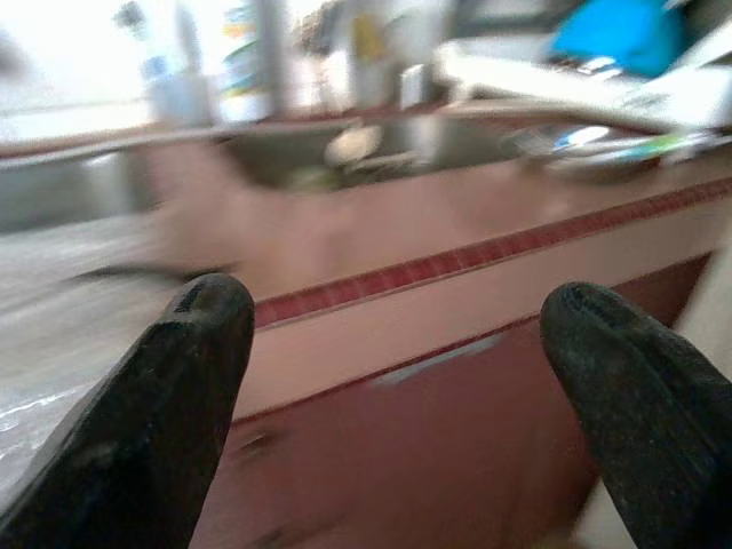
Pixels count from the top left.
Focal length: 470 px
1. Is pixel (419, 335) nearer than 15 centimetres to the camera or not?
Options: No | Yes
No
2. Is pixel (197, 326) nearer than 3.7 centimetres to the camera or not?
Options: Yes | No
No
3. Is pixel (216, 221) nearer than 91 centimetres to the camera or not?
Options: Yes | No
Yes
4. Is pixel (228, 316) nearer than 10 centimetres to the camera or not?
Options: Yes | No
Yes
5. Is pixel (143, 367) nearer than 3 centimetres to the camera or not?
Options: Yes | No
No
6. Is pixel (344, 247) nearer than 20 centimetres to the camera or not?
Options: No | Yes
No
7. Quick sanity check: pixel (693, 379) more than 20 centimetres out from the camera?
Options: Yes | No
No
